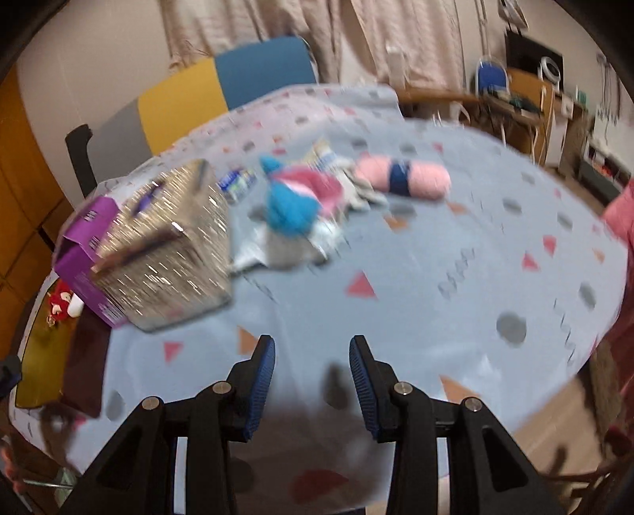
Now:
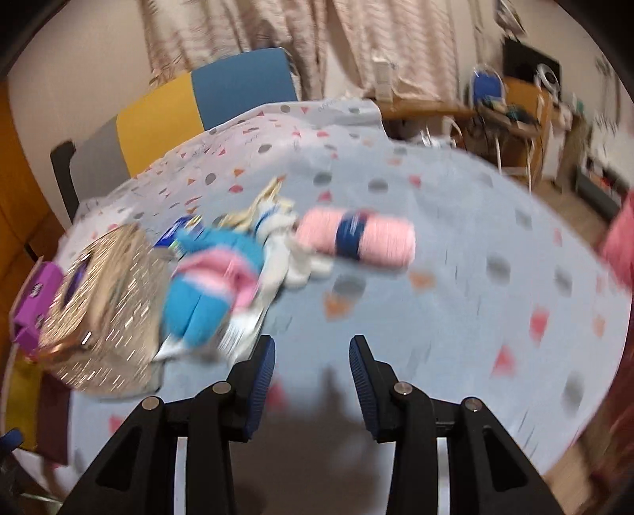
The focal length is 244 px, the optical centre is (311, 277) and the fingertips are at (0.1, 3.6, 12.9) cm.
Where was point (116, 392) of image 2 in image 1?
[183, 307]
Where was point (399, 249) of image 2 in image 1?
[440, 183]
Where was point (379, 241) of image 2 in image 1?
[424, 177]
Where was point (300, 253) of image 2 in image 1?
[360, 187]
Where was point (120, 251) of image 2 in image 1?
[198, 173]
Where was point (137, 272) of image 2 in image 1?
[213, 193]
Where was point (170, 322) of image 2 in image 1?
[273, 212]
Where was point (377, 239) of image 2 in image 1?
[422, 176]
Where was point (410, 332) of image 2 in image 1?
[457, 239]
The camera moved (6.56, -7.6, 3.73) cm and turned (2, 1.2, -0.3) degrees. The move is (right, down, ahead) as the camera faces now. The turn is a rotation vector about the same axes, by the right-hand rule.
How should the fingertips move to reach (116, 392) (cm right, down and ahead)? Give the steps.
Match in image 1: (183, 307)
Lens distortion: too large to triangulate
Depth by eye ~ 16.1 cm
Right of the camera ~ -19.1 cm
Down from the camera ~ 11.3 cm
Offset = (right, down, depth) - fingertips = (-19.1, 11.3, 16.1) - (0.1, 3.6, 12.9) = (-19.2, 7.7, 3.2) cm
Between the fingers? no
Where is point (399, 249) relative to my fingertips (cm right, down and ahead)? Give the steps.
Match in image 1: (440, 183)
Lens distortion: too large to triangulate
Depth by eye ~ 21.7 cm
Right of the camera ~ 8.2 cm
Down from the camera ~ -2.6 cm
Offset = (right, down, depth) - fingertips = (8.2, -2.6, 21.7) - (0.1, 3.6, 12.9) = (8.1, -6.2, 8.8) cm
Between the fingers? no
